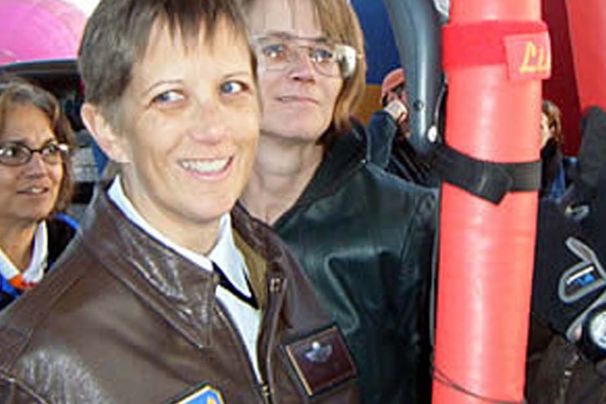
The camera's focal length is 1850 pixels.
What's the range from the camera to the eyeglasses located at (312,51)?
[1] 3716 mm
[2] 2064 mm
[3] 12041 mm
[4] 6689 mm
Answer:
2
